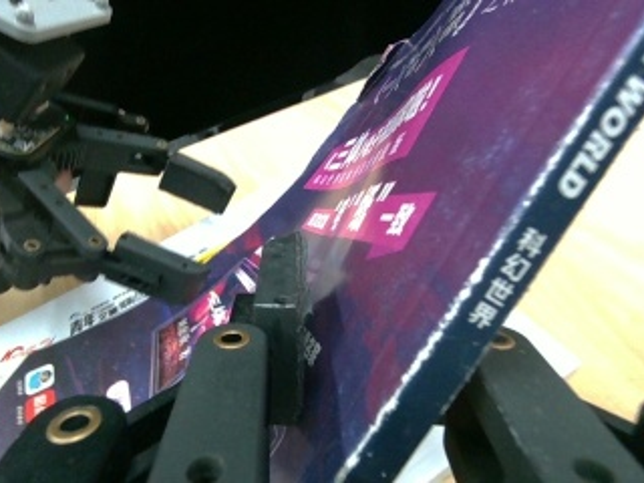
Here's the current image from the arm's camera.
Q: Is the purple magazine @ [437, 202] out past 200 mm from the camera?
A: no
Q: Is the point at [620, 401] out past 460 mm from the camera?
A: no
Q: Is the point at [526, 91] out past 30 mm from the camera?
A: yes
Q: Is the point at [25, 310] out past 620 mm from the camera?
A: no
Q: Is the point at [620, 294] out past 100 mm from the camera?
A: yes
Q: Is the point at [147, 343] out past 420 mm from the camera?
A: no
